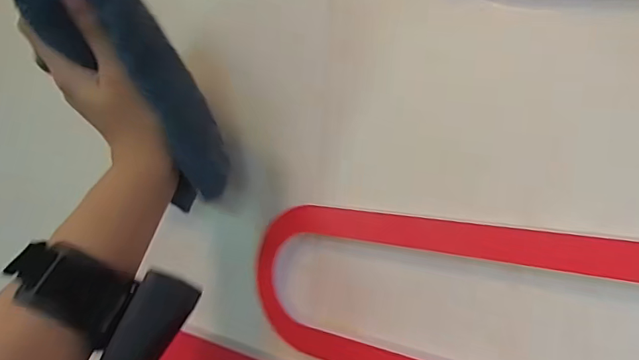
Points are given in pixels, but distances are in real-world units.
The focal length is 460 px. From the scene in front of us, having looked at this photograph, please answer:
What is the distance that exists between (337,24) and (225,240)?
200 mm

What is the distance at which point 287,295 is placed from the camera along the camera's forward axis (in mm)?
332

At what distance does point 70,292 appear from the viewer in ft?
0.905

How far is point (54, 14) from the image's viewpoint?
10.58 inches

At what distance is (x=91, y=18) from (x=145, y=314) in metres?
0.175

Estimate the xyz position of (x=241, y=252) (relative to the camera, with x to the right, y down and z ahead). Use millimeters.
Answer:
(-65, 60, 400)

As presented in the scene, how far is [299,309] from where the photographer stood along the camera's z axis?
33.3 cm

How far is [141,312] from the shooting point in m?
0.283

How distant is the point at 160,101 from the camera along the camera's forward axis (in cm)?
27.7

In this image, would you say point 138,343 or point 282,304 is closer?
point 138,343

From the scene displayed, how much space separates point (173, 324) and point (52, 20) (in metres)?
0.193

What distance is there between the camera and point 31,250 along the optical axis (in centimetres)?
26.9

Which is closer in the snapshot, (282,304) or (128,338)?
(128,338)

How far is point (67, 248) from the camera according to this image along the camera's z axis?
0.275 metres

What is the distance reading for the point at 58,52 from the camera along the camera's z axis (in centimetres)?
28.3

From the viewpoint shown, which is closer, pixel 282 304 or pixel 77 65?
pixel 77 65

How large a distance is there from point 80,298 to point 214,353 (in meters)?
0.131

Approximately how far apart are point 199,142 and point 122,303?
105 millimetres

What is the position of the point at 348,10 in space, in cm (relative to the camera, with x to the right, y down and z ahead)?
(2.1, -12.3, 32.3)

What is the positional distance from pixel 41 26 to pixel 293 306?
0.776 ft

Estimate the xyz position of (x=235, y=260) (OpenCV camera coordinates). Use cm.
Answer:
(-7.0, 6.5, 39.8)
